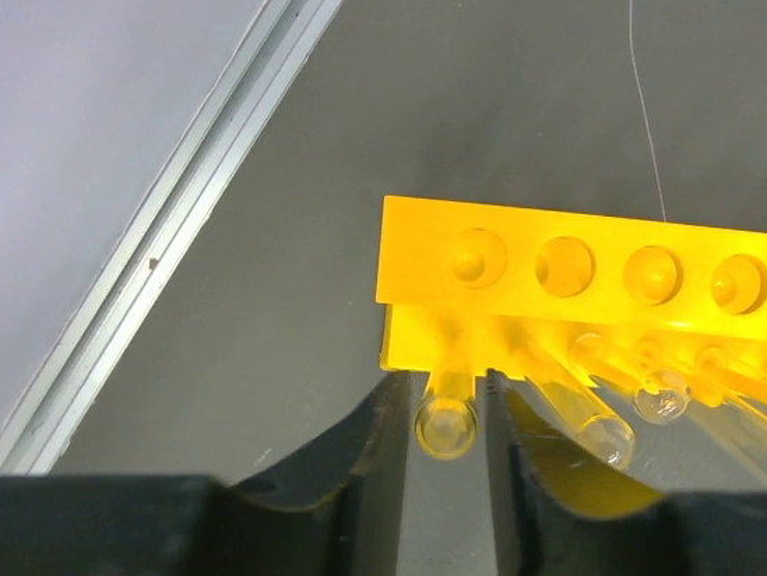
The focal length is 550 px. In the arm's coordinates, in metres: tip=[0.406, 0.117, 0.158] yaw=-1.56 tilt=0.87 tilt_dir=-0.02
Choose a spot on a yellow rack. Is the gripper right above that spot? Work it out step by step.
Yellow rack: at (616, 266)
Going straight down, the gripper lands at: (439, 354)
Offset right in the picture ≈ 0.062 m
Offset up in the picture ≈ 0.037 m
Picture right, in the arm's axes = (cos(yaw), sin(yaw)) = (cos(-1.56), sin(-1.56)) = (0.011, -1.000)
Picture up, in the arm's axes = (-sin(yaw), cos(yaw)) = (1.000, 0.011)
Move = offset right * picture right + offset up * picture up = 0.062 * (0.011, -1.000) + 0.037 * (1.000, 0.011) = (0.038, -0.062) m
Goal = tip + move = (0.406, 0.117) + (0.038, -0.062) = (0.444, 0.055) m
Length of the move = sqrt(0.038^2 + (-0.062)^2) = 0.073 m
Lined up (within 0.02 m)? 0.073 >= 0.02, so no
